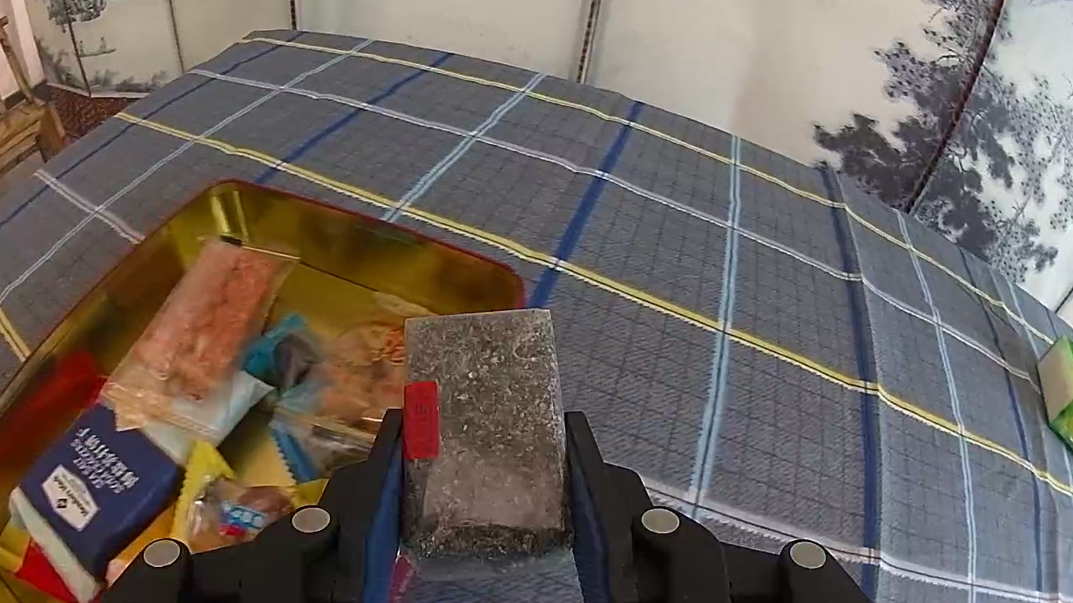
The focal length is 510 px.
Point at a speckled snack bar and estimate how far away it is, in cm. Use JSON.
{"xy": [486, 491], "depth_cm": 9.4}
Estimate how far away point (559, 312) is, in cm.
26.3
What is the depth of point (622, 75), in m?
0.60
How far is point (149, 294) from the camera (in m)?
0.22
